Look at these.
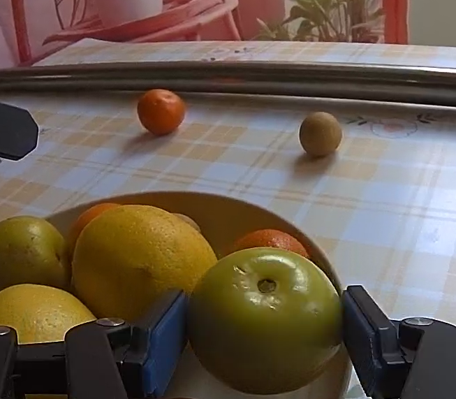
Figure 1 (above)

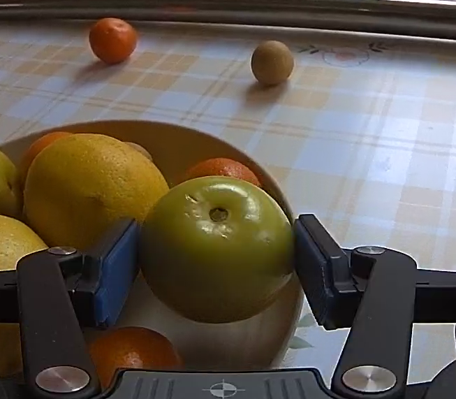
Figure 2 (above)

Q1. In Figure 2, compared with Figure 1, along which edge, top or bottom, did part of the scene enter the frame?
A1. bottom

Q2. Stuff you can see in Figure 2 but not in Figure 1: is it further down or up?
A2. down

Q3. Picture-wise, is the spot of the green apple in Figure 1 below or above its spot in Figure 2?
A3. below

